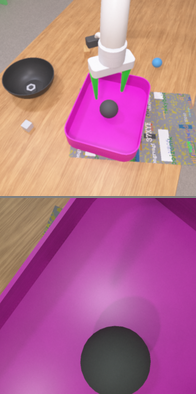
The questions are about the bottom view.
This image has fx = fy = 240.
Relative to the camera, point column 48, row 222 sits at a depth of 26 cm.
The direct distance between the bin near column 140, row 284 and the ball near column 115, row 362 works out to 10 cm.
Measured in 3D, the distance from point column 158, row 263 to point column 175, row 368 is 12 cm.
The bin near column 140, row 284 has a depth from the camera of 26 cm.
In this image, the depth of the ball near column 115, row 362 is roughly 20 cm.
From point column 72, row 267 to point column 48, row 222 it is 5 cm.
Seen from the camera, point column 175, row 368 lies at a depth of 27 cm.
